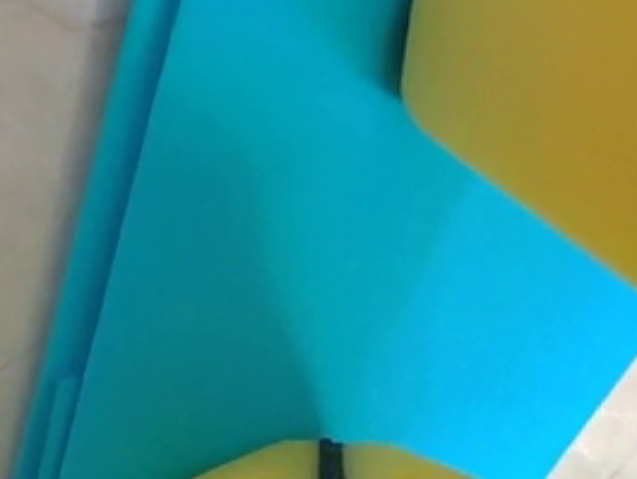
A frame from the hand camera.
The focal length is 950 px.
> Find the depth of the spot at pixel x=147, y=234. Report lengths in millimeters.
Looks like 78mm.
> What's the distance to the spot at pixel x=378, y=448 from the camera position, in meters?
Looks like 0.089m.
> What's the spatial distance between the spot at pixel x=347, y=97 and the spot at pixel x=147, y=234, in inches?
I get 0.9in.
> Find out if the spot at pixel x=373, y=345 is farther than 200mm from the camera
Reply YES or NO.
NO.
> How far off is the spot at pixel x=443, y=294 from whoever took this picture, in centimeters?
That's 10.4cm.
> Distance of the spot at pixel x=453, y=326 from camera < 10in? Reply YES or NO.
YES.
